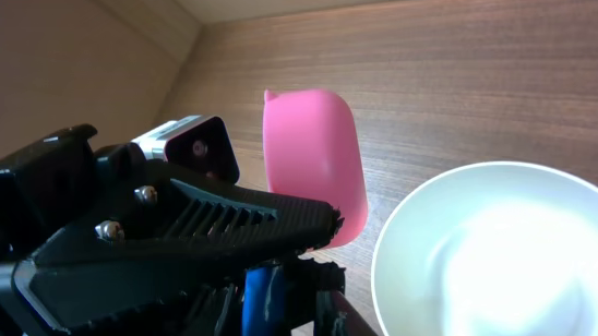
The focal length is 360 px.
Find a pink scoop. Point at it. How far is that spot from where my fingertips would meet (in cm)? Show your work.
Where the fingertips would meet: pixel (279, 307), depth ≈ 9.5 cm
Pink scoop: pixel (309, 130), depth ≈ 12.8 cm
Ahead = object depth − fingertip depth = 12.8 − 9.5 = 3.3 cm
Right of the fingertips ≈ 1.1 cm
Down from the fingertips ≈ -5.2 cm
Straight-line distance = √(ahead² + right² + down²) = √(3.3² + 1.1² + (-5.2)²) = 6.3 cm
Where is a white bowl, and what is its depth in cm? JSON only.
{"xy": [503, 266], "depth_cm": 28.7}
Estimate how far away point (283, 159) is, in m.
0.129
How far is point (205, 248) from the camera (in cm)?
9.4
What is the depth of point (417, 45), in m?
0.459
